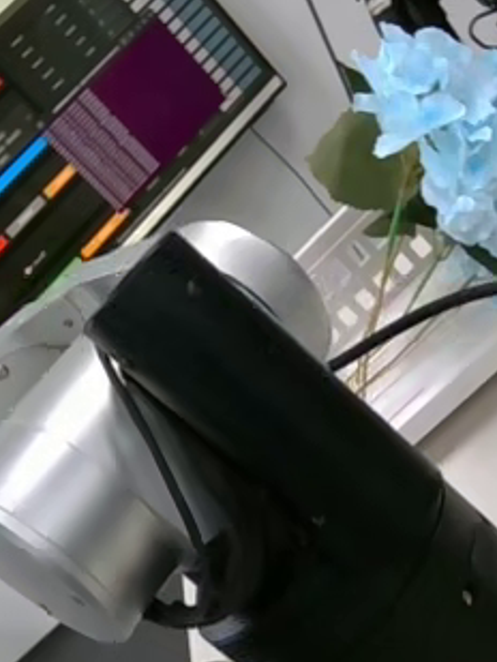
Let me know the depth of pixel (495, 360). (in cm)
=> 61.0 centimetres.
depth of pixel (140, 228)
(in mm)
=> 2078 millimetres.
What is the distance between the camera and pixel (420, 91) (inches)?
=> 21.8 inches.
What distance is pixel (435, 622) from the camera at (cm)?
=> 22.1 centimetres.
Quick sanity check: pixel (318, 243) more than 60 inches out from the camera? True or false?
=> False.
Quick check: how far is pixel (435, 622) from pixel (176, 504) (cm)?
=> 7.8 centimetres.
